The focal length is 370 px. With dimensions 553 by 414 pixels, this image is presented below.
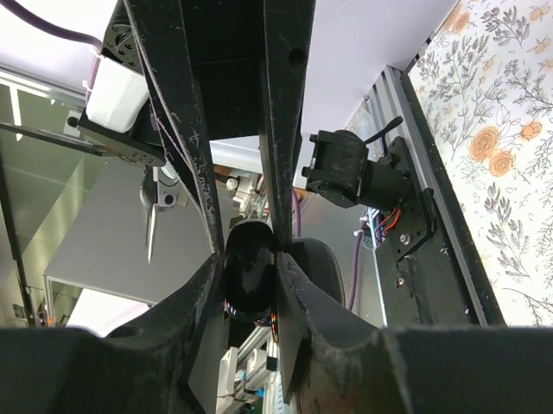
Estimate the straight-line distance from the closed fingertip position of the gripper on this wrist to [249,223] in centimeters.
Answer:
1.6

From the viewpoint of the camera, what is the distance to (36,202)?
344.4cm

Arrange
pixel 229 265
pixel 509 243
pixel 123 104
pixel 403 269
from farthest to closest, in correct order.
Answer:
pixel 403 269, pixel 123 104, pixel 509 243, pixel 229 265

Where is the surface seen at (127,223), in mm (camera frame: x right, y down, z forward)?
(-1009, 114, 2458)

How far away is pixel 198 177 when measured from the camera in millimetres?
153

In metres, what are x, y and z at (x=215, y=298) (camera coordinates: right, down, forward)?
(-0.018, 0.027, 0.108)

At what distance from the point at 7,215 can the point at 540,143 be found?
432.3cm

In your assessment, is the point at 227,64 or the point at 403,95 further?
the point at 403,95

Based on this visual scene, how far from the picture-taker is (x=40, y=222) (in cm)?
362.7

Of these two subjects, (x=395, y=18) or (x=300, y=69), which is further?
(x=395, y=18)

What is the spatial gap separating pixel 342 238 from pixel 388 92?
0.909ft

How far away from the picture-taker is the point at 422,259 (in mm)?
464

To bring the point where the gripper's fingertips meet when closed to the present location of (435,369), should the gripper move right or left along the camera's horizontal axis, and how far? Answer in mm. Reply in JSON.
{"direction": "right", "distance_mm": 24}

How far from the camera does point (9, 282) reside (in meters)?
3.86

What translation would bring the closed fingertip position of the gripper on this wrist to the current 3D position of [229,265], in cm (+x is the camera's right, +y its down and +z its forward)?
(-0.8, 0.3, -0.3)

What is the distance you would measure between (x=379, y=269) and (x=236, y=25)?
44.8 centimetres

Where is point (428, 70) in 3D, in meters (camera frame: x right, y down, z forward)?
(0.230, -0.209, 0.586)

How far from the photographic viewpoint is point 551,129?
0.35m

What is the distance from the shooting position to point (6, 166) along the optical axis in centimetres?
314.0

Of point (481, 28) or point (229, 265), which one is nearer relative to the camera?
point (229, 265)

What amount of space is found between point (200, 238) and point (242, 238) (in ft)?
8.22

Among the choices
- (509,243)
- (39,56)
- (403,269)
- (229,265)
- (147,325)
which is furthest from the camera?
(39,56)

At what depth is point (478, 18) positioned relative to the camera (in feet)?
1.66

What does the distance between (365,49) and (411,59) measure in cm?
9.0

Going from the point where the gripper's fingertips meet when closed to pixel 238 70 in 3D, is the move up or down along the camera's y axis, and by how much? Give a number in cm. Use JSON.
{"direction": "up", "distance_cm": 8.2}

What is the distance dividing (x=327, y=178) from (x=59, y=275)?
85.56 inches

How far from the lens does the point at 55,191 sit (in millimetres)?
3355
